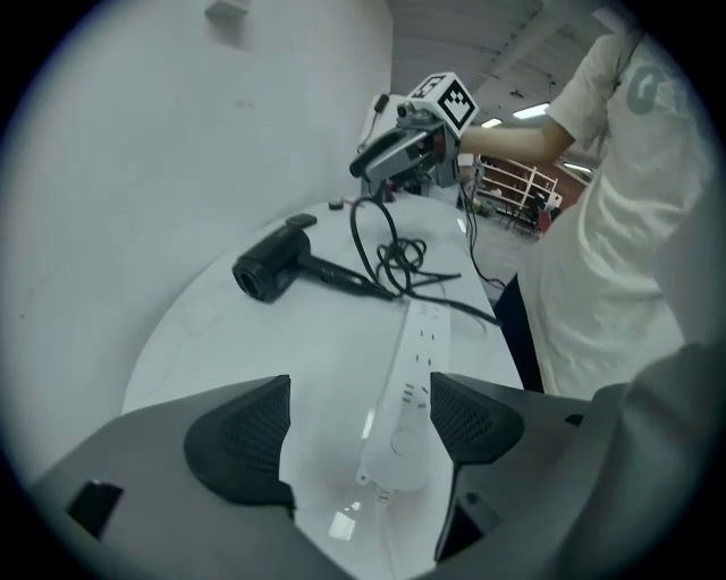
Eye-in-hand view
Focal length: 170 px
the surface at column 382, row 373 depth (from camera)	176 millimeters.
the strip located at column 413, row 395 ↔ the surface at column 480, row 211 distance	3065 millimeters.
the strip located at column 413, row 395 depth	138 millimeters.
